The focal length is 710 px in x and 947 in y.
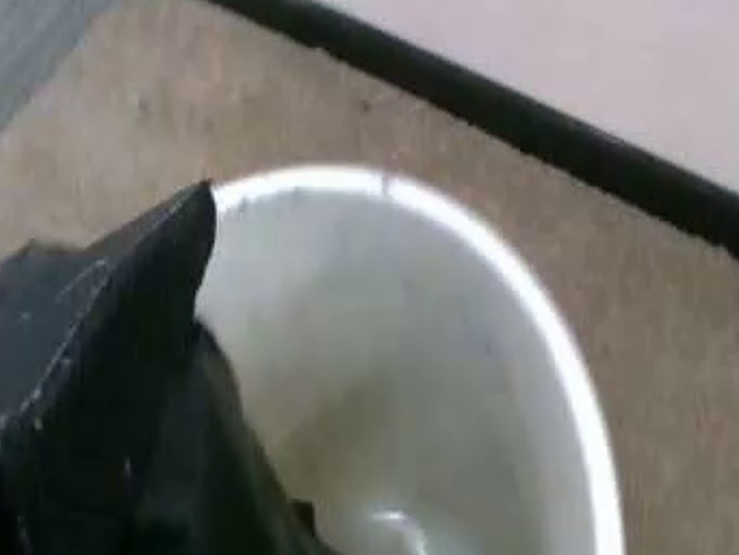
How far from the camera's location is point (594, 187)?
63.0cm

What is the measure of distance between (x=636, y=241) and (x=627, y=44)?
0.425ft

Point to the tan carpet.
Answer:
(733, 380)

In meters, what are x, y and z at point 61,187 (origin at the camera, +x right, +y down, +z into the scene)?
(-0.304, -0.069, 0.731)

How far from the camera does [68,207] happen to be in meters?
0.718

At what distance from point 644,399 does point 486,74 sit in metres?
0.286

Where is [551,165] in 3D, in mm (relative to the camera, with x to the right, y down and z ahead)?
(173, -79, 645)

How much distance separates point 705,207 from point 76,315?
0.618 metres

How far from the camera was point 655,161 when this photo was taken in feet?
2.063

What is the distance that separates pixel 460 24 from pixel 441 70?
0.050 meters

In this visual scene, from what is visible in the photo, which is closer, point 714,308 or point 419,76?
point 714,308

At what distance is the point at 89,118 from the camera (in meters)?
0.769

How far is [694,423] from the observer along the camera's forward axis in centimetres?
52.6

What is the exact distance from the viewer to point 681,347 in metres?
0.552

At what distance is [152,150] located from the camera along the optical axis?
0.735 m

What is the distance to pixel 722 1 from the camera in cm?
50.0

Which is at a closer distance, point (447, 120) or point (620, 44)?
point (620, 44)

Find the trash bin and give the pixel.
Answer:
[473, 402]
